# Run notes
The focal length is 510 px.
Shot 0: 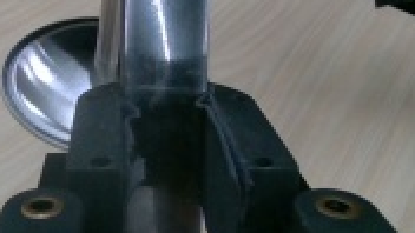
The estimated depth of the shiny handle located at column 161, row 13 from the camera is 9.7 centimetres.
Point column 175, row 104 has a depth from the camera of 9.8 centimetres.
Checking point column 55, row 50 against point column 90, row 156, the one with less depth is point column 90, row 156.
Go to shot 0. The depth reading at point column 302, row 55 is 44.1 centimetres.
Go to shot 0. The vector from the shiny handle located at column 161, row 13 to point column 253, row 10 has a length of 38.7 centimetres.
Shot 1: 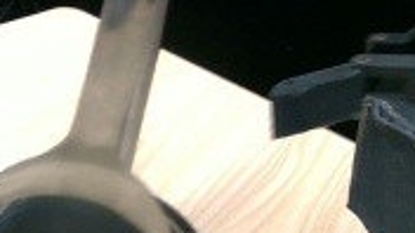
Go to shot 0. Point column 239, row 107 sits 9.9 centimetres from the camera.
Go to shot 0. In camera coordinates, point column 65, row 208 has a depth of 6.9 centimetres.
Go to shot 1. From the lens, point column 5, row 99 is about 42.2 centimetres away.
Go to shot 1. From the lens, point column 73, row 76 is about 48.3 centimetres away.
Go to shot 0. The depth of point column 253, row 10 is 47.3 centimetres.
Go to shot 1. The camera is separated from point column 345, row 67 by 22.5 centimetres.
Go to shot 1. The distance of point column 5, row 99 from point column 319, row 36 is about 81.6 centimetres.
